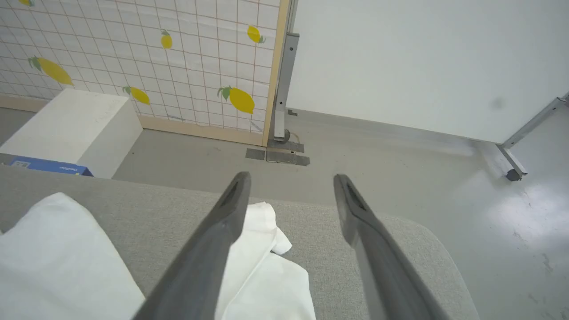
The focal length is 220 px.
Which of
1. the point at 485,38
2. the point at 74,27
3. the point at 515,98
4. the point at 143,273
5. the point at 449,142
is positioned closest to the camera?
the point at 143,273

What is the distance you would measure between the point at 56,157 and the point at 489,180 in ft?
5.232

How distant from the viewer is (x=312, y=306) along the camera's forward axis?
0.236m

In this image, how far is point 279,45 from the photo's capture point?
578mm

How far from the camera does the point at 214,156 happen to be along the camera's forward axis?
0.801 meters

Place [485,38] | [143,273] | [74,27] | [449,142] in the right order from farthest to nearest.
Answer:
[449,142], [485,38], [74,27], [143,273]

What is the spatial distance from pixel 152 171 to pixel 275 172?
41.3cm

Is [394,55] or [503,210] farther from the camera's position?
[503,210]

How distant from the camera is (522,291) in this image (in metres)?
0.680

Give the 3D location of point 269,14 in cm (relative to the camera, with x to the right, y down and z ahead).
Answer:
(-3.9, -34.9, 52.4)

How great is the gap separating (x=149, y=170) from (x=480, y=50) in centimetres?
121.4

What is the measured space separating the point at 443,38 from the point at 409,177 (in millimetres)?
517

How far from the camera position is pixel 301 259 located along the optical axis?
0.280 m

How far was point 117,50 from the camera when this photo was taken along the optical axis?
1.949 feet

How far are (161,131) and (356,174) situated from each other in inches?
30.41

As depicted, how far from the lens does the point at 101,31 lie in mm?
557

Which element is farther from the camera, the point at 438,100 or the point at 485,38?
the point at 438,100

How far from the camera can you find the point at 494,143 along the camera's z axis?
1.172 meters

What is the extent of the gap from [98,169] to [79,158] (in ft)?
0.278

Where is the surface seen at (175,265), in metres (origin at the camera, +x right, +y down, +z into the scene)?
(-0.032, 0.031, 0.063)

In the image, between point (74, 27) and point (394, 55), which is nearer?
point (74, 27)

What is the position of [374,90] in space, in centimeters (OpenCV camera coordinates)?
(35.7, -27.4, 87.9)

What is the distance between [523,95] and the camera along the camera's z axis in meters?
0.863
